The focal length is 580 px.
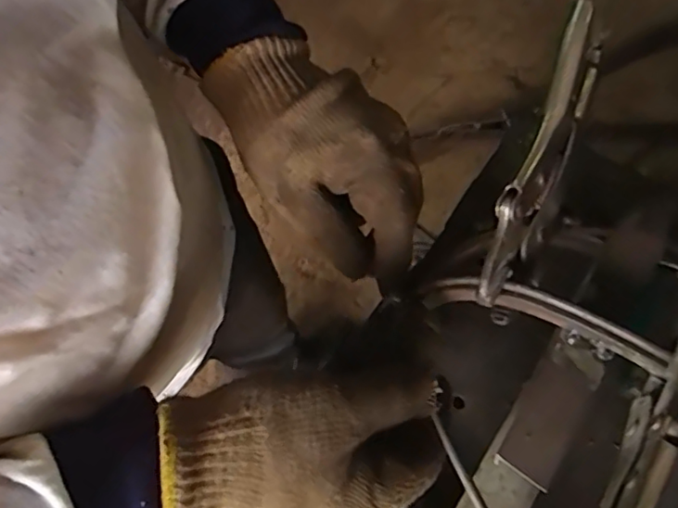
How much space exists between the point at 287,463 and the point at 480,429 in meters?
0.148

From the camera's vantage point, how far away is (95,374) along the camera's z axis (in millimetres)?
275

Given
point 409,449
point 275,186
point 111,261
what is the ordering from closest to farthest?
point 111,261, point 409,449, point 275,186

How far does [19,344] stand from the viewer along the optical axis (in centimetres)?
23.3

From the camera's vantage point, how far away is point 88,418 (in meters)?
0.280

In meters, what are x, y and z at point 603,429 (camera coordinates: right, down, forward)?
(0.165, 0.110, 0.347)

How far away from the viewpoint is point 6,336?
231mm

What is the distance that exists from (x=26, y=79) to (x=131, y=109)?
0.133 feet

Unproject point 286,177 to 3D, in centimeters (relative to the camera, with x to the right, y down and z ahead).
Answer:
(-2.8, -4.1, 31.5)

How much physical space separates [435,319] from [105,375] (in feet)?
0.635

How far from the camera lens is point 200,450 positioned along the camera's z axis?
250mm

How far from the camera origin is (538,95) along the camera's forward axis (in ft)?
4.488

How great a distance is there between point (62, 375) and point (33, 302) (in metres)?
0.050

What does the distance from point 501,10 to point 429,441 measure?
1.503 metres

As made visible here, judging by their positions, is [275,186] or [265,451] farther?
[275,186]

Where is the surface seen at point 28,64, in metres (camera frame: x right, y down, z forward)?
(-0.113, -0.070, 0.224)

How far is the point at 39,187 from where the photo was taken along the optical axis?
0.229 m

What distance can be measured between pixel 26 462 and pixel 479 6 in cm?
158.3

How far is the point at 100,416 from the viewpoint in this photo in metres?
0.281

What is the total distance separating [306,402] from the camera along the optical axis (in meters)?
0.258

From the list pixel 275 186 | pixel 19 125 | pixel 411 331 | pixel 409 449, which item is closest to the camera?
pixel 19 125

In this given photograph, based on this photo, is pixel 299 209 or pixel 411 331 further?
pixel 411 331

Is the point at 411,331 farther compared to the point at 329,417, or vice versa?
the point at 411,331
